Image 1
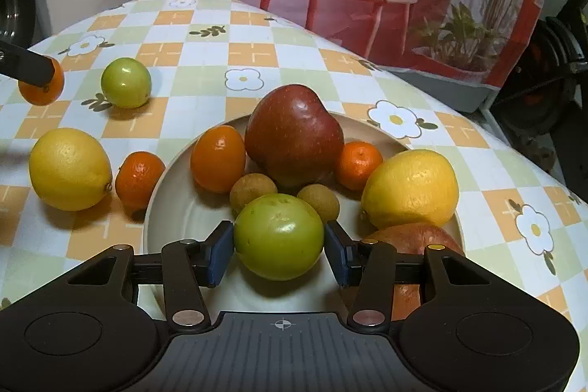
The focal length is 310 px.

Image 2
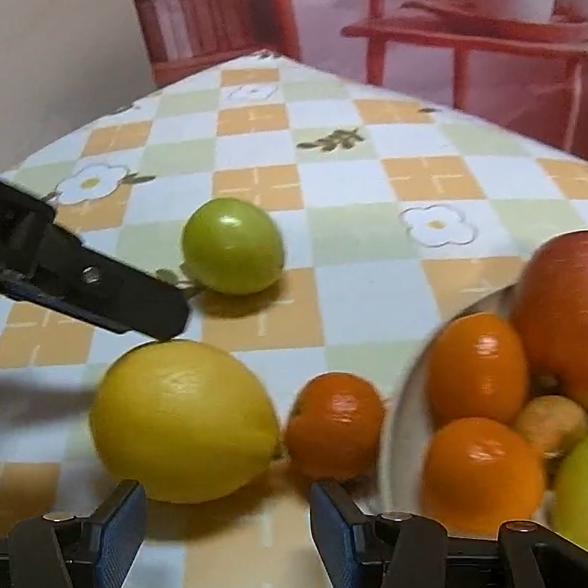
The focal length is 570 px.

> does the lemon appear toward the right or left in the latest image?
Left
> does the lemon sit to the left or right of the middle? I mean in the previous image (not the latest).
Left
